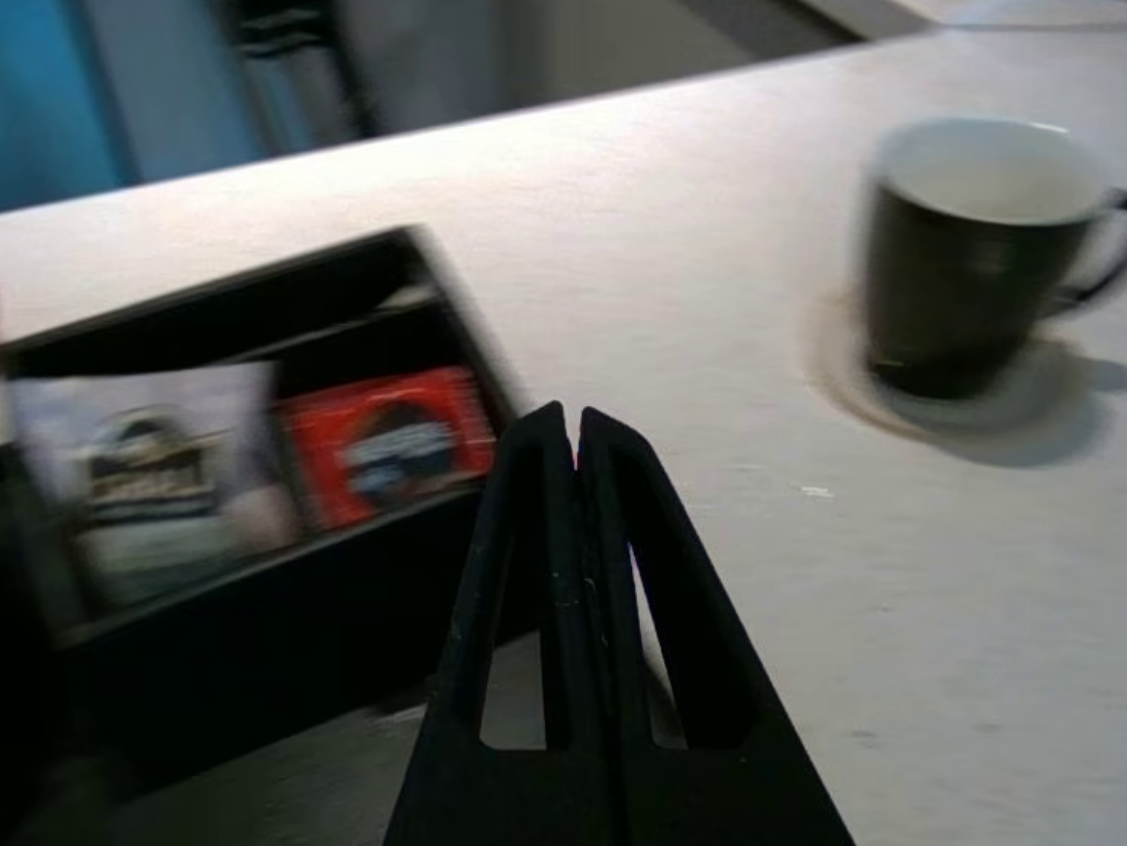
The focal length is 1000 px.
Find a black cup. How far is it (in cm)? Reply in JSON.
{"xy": [991, 193], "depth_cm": 42.1}
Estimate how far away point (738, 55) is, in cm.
106.7
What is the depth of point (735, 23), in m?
1.05
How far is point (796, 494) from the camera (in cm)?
42.3
